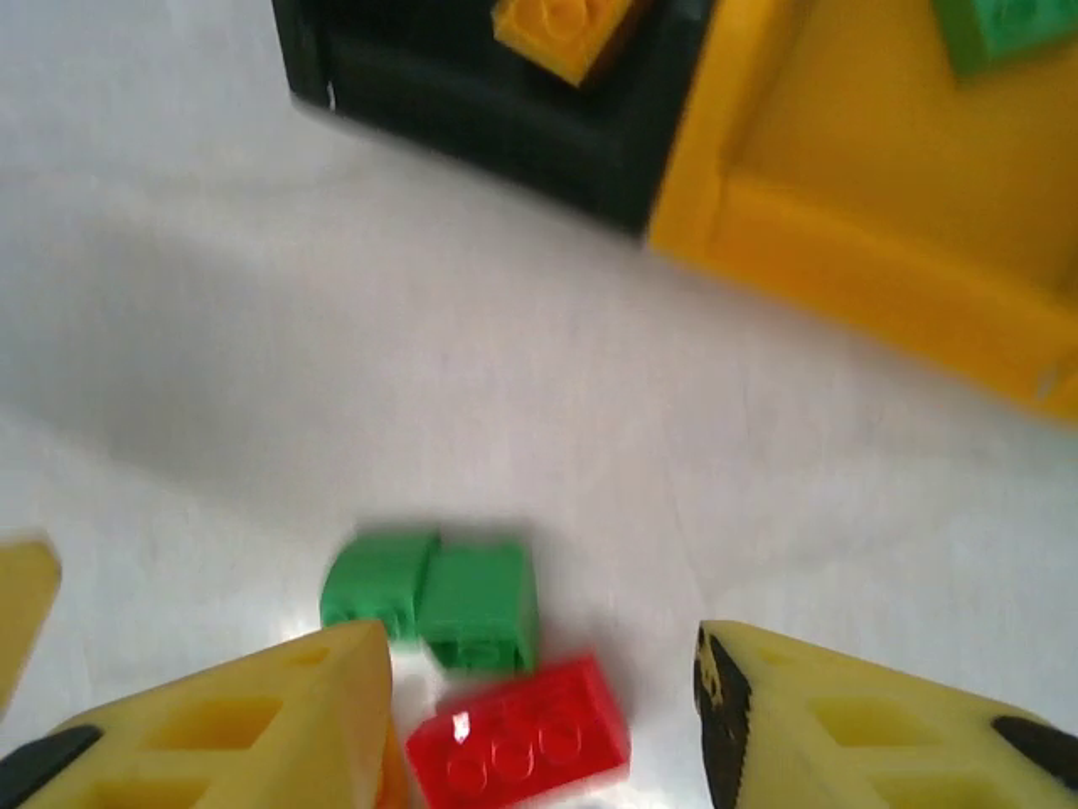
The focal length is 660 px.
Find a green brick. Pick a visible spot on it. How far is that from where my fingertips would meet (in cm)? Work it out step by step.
Where the fingertips would meet: at (541, 656), depth ≈ 9.3 cm
Green brick: at (477, 610), depth ≈ 20.1 cm
Ahead = object depth − fingertip depth = 20.1 − 9.3 = 10.8 cm
Right of the fingertips ≈ -1.8 cm
Down from the fingertips ≈ 2.7 cm
Distance = √(ahead² + right² + down²) = √(10.8² + (-1.8)² + 2.7²) = 11.3 cm
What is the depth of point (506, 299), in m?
0.223
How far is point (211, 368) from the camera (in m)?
0.245
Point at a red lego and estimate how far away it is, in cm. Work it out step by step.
Location: (529, 737)
Edge pixels: (415, 770), (617, 709)
Span in the image = √((617 − 415)² + (770 − 709)²) = 211 px
Actual span ≈ 6.6 cm
Depth = focal length × actual span ÷ span in the image = 660 × 6.6 ÷ 211 = 20.6 cm
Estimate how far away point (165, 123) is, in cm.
24.9
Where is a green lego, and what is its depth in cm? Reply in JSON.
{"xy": [376, 577], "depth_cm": 20.7}
